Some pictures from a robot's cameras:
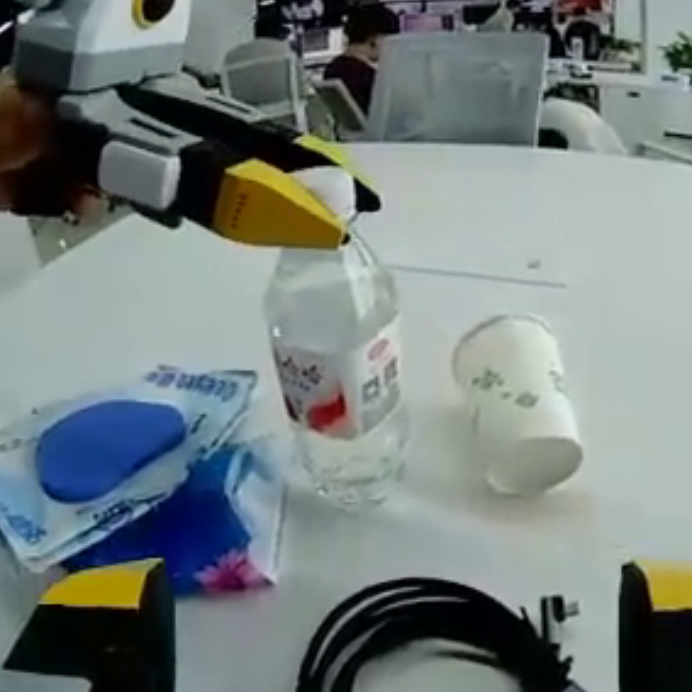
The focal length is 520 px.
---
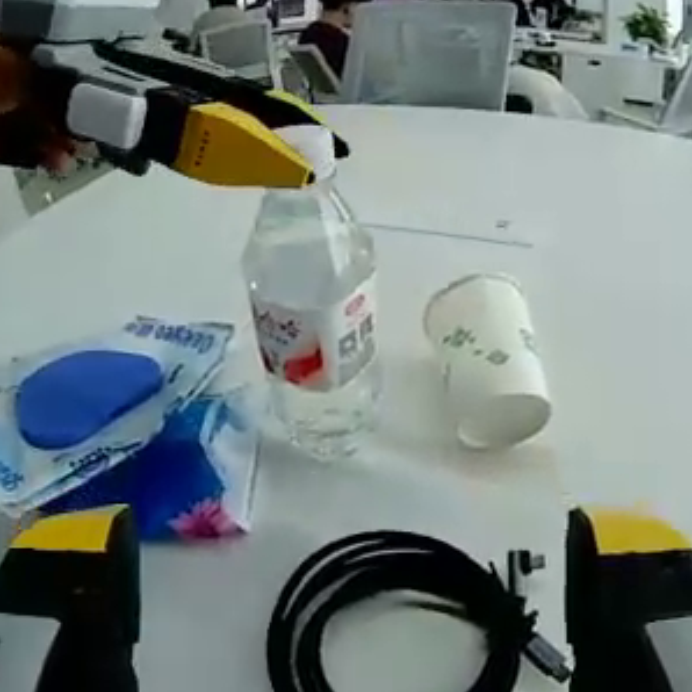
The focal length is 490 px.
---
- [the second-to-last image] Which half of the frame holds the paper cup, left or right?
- Right
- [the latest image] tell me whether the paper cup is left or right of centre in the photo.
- Right
